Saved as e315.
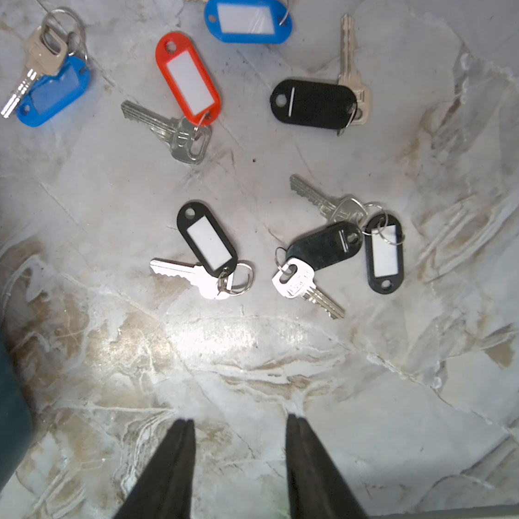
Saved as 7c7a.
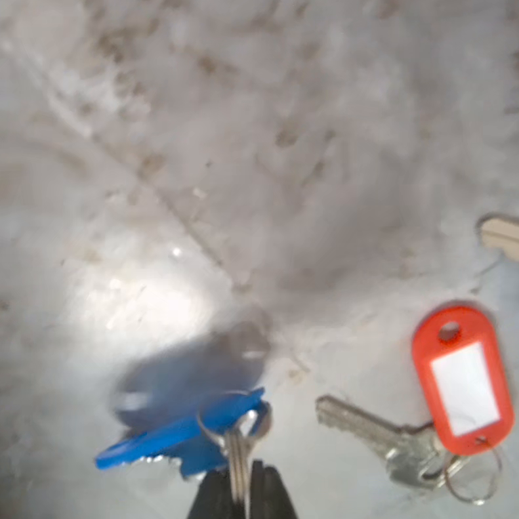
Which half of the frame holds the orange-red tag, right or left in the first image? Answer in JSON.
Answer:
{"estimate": "left"}
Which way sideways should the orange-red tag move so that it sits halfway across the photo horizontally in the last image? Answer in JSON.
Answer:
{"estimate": "left"}
